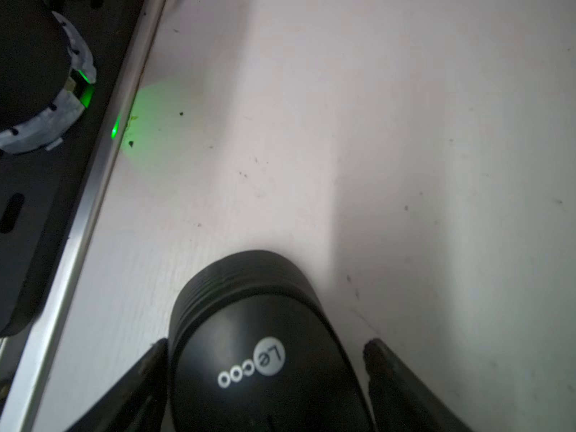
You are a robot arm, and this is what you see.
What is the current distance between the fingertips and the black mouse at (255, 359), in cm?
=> 3
